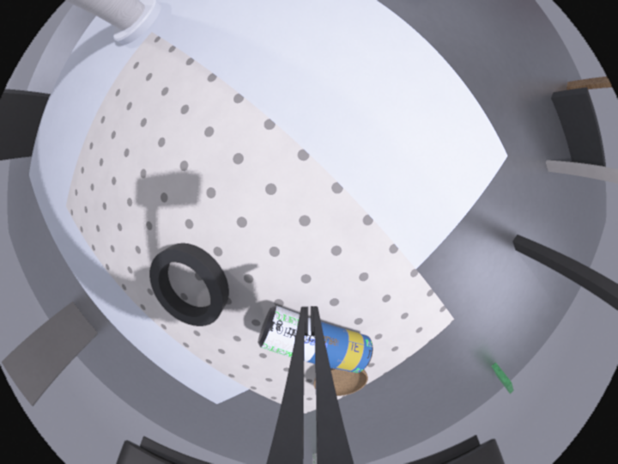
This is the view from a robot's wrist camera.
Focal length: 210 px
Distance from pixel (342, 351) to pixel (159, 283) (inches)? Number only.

9.3

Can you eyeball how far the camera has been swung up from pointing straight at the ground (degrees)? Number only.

15

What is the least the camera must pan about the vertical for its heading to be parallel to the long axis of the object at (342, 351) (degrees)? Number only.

64

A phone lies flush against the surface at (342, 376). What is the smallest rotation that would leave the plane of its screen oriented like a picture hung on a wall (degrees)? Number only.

89

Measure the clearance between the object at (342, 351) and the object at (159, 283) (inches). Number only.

2.0

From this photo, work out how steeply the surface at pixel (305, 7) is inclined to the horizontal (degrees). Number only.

0

